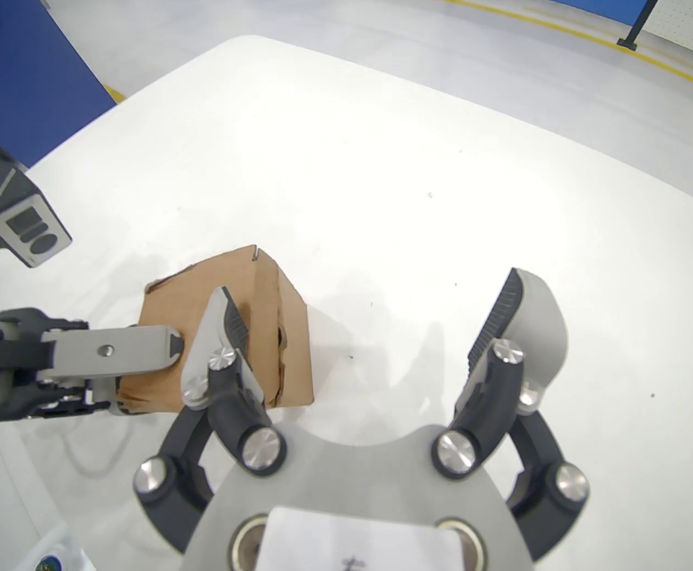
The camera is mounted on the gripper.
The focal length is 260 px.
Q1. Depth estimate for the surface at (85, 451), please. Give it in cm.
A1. About 19.8 centimetres from the camera.

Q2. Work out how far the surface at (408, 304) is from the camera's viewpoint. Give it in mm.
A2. Depth: 230 millimetres.

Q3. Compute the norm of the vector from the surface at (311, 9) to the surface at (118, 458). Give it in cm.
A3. That's roughly 330.1 centimetres.

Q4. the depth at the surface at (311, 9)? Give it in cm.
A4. That's 217.1 centimetres.

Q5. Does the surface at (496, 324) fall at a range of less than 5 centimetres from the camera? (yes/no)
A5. no

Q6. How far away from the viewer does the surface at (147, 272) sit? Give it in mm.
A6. Maybe 263 millimetres.

